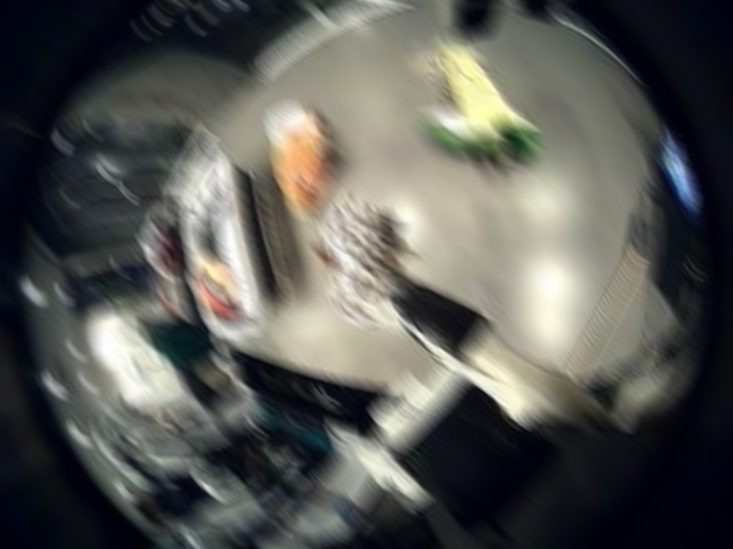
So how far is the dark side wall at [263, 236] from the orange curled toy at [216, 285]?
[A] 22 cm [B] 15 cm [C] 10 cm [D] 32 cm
A
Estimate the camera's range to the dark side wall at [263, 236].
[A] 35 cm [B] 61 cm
A
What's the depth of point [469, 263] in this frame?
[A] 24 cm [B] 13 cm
A
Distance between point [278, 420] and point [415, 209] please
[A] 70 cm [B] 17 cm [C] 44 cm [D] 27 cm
A
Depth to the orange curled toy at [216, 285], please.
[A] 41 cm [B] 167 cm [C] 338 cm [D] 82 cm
A
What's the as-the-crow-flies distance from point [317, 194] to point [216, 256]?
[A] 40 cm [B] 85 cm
A
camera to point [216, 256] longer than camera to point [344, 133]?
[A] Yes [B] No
A
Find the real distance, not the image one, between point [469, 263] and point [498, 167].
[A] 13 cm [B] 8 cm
A
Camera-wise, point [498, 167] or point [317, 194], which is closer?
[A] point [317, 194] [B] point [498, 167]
B
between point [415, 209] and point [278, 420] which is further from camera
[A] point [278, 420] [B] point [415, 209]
A
